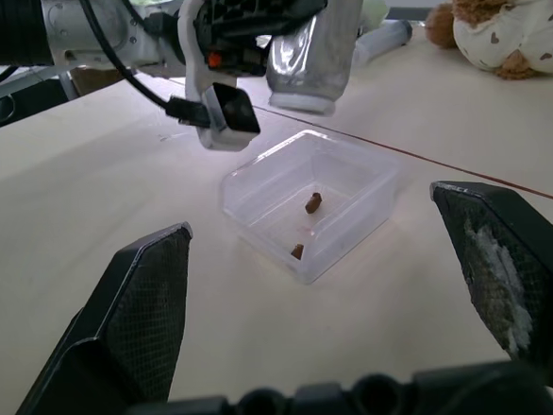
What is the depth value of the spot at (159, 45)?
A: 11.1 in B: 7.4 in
A
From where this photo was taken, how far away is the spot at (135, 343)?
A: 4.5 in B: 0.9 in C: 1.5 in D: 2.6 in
D
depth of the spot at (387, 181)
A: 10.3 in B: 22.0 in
A
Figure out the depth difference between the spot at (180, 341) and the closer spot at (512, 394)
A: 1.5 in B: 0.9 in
A
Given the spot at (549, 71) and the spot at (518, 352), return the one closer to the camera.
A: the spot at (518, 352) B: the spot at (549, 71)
A
